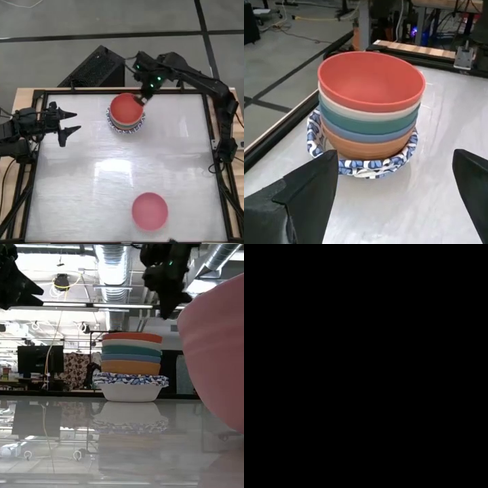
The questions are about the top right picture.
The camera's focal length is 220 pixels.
[INFO] tool tip to the red bowl @ (x=371, y=81) along axis: 27.8 cm
[INFO] L/R of the red bowl @ (x=371, y=81) w.r.t. gripper: left
